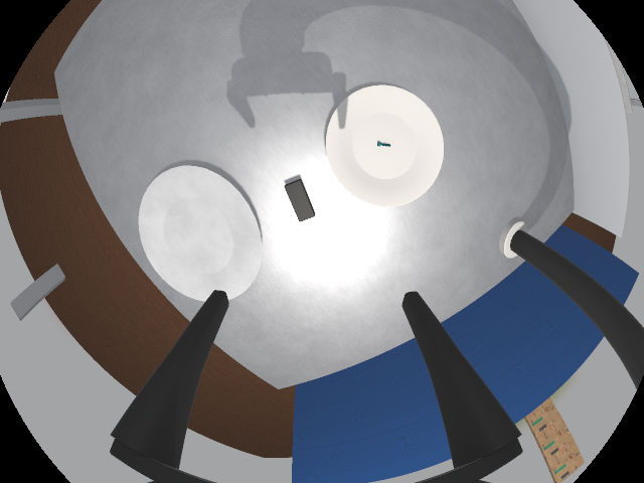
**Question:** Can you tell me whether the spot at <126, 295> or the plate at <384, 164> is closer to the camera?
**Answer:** plate at <384, 164>

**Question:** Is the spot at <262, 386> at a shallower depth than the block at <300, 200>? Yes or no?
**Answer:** No

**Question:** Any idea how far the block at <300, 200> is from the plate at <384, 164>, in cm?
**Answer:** 13.6

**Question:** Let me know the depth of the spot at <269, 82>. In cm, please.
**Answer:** 24.6

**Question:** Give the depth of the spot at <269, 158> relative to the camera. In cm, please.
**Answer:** 29.3

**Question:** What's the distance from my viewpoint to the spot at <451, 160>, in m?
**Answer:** 0.298

